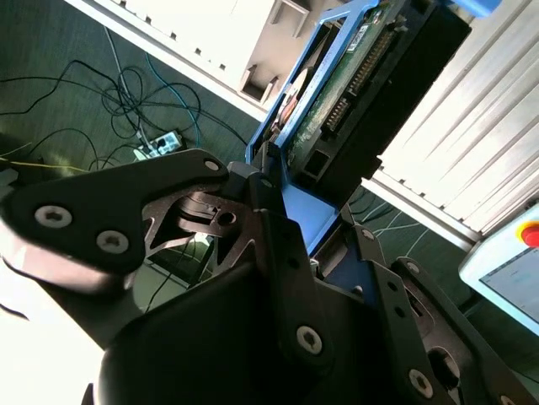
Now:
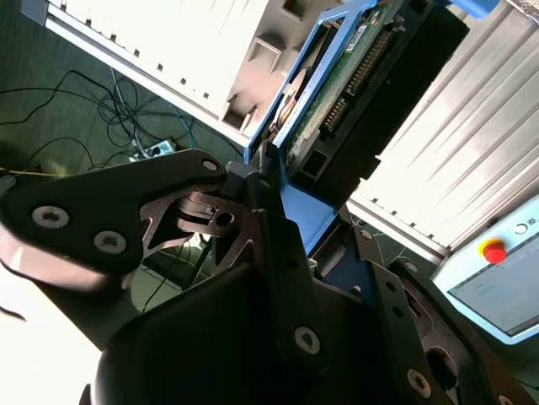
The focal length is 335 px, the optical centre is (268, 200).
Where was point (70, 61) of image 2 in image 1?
[73, 49]
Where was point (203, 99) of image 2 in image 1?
[219, 70]
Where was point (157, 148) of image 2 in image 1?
[163, 140]
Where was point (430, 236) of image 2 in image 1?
[461, 220]
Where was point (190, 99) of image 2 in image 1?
[205, 71]
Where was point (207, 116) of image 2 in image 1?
[223, 90]
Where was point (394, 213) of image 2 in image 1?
[422, 194]
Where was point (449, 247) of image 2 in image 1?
[481, 232]
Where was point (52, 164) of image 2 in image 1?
[55, 156]
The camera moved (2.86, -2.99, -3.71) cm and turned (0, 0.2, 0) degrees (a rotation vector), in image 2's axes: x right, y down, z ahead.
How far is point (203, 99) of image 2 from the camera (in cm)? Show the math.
Match in image 1: (219, 70)
Lens distortion: small
Corrected for the turn = (219, 70) rotated by (0, -0.2, 0) degrees = (218, 70)
Disparity in y = 70 − 99 = -29 px
Pixels from centre = 70 − 200 = -130 px
Depth = (focal length × move down − pixels from centre × move ahead) / disparity = (335 × (-2.99) − (-130) × (-3.71)) / (-29) = (-1001.65 − 482.3) / (-29) = -1483.95 / (-29) = 51.2 cm
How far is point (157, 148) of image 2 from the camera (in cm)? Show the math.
Match in image 1: (163, 140)
Lens distortion: small
Corrected for the turn = (163, 140) rotated by (0, -0.2, 0) degrees = (162, 140)
Disparity in y = 140 − 148 = -8 px, too small to triangulate
Depth by eye ≈ 152.8 cm
